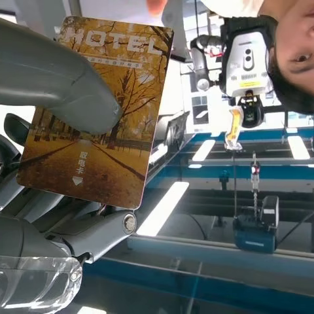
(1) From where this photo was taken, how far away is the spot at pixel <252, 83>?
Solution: 1.91 m
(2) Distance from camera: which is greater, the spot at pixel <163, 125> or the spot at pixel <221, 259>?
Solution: the spot at pixel <163, 125>
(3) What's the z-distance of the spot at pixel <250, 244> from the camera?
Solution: 2.09 m
